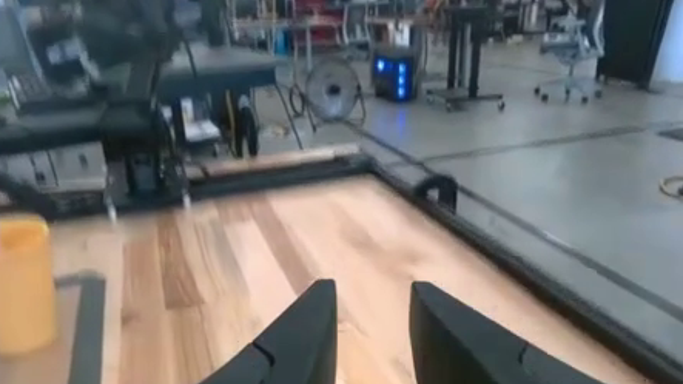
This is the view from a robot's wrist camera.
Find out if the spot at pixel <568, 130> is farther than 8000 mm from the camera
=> no
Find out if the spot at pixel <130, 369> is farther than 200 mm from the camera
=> yes
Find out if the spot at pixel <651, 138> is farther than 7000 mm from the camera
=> no
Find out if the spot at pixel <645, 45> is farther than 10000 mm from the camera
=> no
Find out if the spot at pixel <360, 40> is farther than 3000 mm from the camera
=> yes
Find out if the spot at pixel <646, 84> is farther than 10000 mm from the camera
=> no
